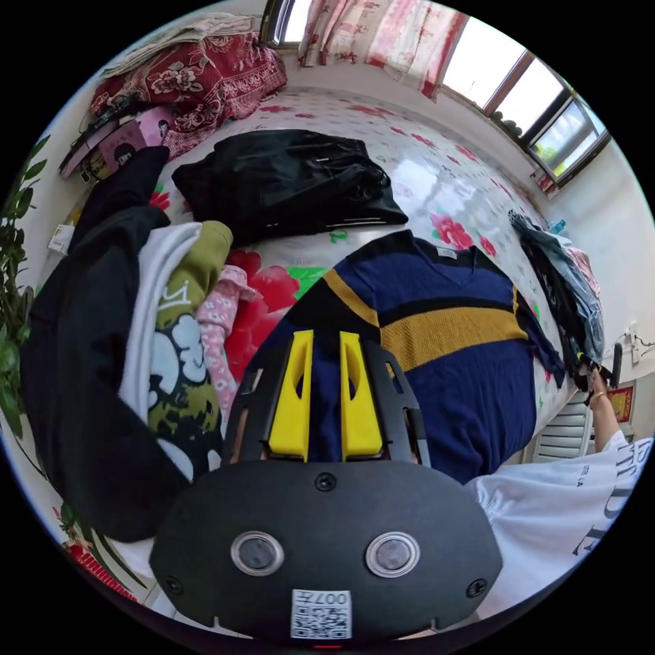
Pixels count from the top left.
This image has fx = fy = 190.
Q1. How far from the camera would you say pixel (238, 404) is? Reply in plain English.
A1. 73mm or so.

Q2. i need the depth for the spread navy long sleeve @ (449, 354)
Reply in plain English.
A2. 281mm from the camera.

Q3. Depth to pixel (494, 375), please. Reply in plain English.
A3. I'd say 287mm.

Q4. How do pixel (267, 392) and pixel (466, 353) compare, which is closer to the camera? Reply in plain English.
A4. The nearer one is pixel (267, 392).

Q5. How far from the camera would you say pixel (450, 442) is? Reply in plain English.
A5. Pixel (450, 442) sits about 247mm away.

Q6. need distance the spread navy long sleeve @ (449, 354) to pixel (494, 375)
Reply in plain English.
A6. Best guess: 132mm.

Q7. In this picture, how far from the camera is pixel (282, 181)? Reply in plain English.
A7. 216mm, roughly.

